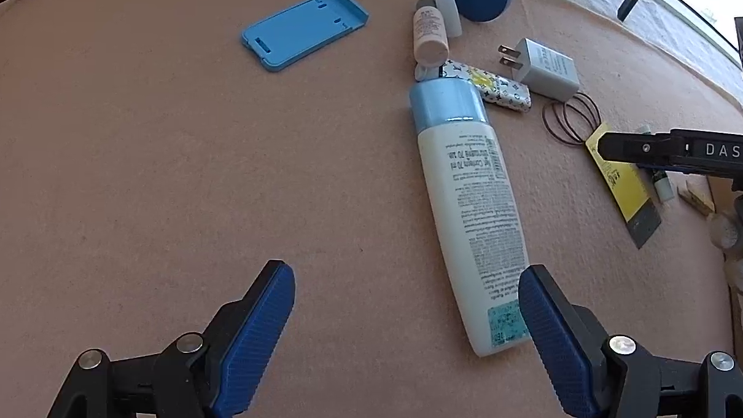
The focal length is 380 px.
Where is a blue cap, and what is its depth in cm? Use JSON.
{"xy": [437, 102], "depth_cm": 19.5}
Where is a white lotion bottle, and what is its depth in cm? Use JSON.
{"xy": [474, 212], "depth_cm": 17.2}
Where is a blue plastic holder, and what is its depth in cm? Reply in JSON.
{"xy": [294, 32], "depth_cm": 21.0}
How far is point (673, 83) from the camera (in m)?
0.393
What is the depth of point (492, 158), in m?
0.188
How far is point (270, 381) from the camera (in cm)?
13.3
